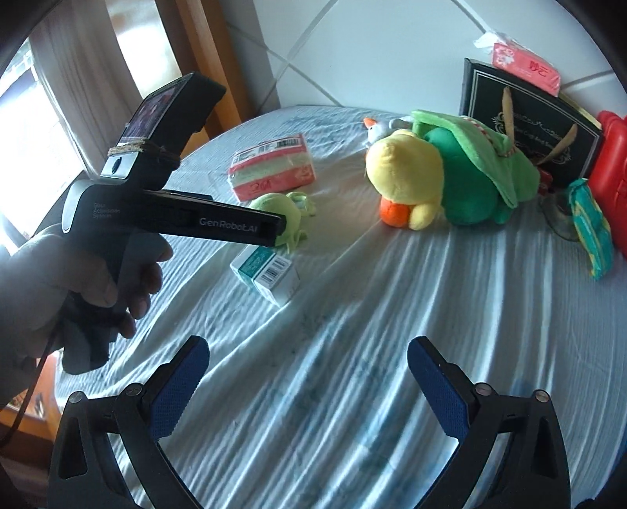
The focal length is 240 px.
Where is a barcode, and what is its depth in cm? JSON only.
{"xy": [275, 269], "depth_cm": 22.3}
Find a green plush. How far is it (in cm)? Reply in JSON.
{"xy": [281, 205], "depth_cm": 26.0}
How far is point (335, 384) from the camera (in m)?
0.191
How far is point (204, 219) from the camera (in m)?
0.120
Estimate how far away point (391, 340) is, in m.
0.204
